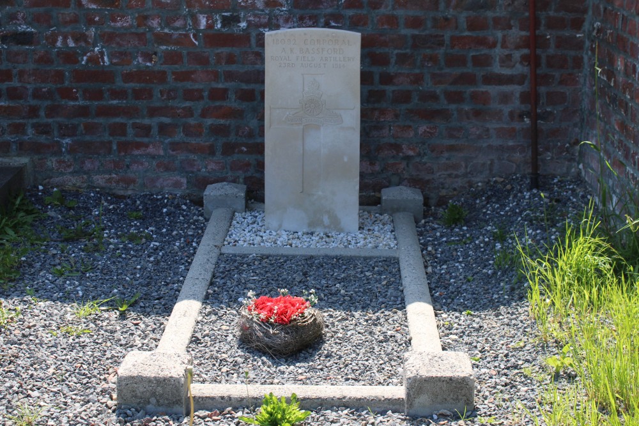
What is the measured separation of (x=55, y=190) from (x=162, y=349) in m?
2.48

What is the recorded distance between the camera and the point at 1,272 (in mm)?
4547

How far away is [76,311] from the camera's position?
417cm

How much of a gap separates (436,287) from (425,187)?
1.32 meters

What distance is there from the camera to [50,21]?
18.0ft

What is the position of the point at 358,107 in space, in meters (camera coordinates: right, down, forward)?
(0.25, -0.68, 5.08)

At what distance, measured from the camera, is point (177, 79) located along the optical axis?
557 cm

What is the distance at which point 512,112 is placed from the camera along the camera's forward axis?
5.55 metres

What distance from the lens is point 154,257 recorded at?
4.91 m

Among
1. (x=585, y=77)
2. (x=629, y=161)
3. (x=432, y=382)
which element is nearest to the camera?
(x=432, y=382)

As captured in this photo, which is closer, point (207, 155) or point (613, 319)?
point (613, 319)

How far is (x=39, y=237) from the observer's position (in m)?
5.13

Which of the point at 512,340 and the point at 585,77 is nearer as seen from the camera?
the point at 512,340

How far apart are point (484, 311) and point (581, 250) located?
1.95 ft

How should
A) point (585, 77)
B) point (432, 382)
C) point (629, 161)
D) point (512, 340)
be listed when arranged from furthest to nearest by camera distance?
point (585, 77)
point (629, 161)
point (512, 340)
point (432, 382)

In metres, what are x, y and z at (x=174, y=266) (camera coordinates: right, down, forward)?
(-0.88, 0.32, 4.81)

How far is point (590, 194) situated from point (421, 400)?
2.67 m

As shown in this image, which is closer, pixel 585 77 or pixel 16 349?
pixel 16 349

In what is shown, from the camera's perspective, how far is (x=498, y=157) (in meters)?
5.64

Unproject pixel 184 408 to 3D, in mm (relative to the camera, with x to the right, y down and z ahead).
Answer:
(-562, 817, 3303)

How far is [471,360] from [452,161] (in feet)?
7.32

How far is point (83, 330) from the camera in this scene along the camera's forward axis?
398 cm

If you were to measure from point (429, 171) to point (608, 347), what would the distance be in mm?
2534
